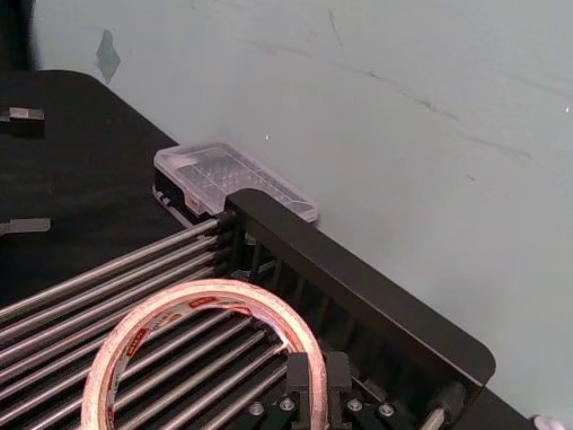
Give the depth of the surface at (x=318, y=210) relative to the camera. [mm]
429mm
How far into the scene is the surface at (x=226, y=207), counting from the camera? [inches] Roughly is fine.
14in
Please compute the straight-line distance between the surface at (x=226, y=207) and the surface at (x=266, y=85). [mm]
161mm
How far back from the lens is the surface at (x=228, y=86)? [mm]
490mm
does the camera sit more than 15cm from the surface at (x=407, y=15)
yes
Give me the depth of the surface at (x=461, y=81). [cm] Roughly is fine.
30cm
